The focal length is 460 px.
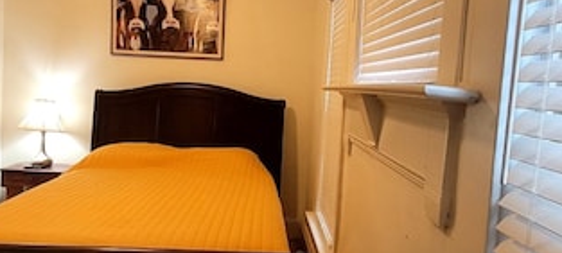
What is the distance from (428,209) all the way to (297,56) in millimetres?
2728

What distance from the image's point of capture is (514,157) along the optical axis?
0.71m

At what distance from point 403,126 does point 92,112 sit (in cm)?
285

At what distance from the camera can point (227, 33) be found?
11.7ft

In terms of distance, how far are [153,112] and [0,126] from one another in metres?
1.16

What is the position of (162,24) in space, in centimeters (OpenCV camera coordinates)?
(-90, -79, 353)

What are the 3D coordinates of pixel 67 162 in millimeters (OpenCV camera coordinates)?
(-1622, 272, 3516)

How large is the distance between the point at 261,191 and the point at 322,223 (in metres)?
0.62

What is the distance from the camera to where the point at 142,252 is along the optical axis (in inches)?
50.7

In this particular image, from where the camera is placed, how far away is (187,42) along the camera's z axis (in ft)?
11.6

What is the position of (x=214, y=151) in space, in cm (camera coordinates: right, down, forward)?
(-46, 17, 319)

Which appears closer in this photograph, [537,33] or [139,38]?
[537,33]

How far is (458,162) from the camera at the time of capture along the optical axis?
2.88 feet

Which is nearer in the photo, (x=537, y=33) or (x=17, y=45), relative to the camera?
(x=537, y=33)

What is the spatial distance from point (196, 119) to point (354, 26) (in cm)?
180

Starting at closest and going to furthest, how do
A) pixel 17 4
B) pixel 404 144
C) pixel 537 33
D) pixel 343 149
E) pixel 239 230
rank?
pixel 537 33, pixel 404 144, pixel 239 230, pixel 343 149, pixel 17 4

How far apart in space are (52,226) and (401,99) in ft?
4.14

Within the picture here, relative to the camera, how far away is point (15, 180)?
3.14 metres

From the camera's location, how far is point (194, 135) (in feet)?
11.4

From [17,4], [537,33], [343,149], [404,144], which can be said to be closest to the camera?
[537,33]

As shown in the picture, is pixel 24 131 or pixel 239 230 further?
pixel 24 131

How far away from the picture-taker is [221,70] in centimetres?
359

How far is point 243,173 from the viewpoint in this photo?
2.83m
